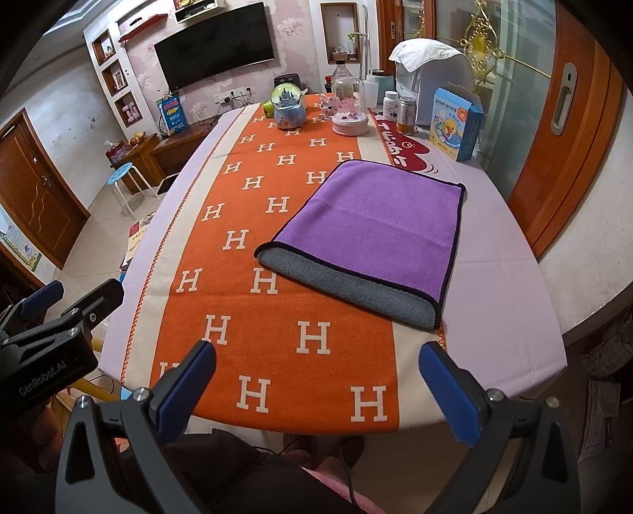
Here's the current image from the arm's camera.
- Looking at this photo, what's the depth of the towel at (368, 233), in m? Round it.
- 0.40 m.
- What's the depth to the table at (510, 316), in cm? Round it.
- 29 cm.
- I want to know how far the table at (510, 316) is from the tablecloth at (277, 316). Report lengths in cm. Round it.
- 37 cm.
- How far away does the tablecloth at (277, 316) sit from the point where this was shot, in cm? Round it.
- 34 cm.
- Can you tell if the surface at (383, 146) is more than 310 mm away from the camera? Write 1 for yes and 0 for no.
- 1
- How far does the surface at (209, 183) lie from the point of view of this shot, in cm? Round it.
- 56 cm.
